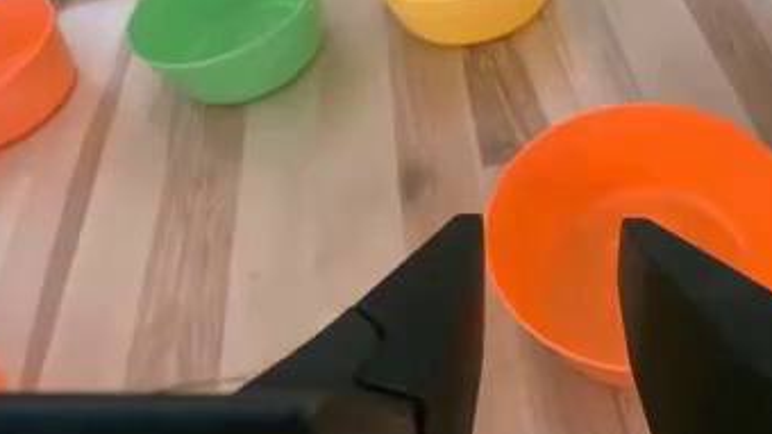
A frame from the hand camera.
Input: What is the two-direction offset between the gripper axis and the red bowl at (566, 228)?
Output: right by 25 millimeters and down by 104 millimeters
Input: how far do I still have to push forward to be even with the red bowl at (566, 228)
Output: about 195 millimeters
